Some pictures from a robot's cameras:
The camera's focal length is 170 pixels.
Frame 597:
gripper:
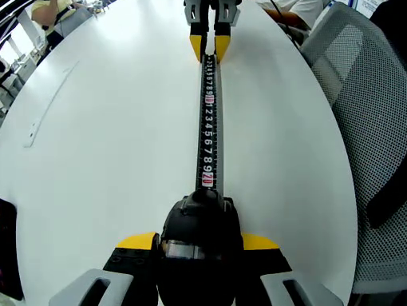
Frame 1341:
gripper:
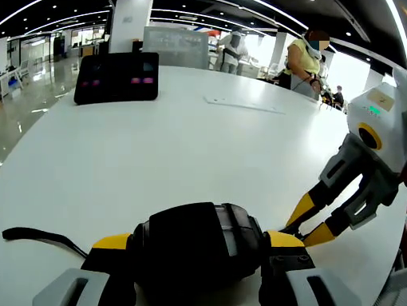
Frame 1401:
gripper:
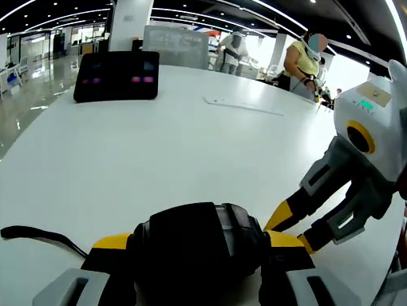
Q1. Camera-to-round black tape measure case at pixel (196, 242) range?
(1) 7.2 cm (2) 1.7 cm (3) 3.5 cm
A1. 1

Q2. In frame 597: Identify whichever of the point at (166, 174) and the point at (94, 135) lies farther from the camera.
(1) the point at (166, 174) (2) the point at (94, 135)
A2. 2

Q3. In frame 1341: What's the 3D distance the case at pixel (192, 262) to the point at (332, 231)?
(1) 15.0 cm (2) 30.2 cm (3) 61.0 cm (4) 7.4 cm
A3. 1

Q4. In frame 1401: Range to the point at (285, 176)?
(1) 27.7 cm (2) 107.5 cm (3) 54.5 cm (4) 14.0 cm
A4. 1

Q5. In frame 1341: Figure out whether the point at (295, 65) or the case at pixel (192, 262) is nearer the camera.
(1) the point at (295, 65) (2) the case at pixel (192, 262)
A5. 2

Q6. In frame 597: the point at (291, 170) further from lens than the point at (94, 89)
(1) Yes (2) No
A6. 2

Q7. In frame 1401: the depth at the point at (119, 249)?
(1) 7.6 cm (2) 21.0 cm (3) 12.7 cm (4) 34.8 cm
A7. 1

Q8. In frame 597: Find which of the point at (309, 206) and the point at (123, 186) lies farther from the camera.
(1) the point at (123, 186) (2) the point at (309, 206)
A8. 1

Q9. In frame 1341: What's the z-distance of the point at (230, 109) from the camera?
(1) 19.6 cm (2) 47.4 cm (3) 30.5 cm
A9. 2

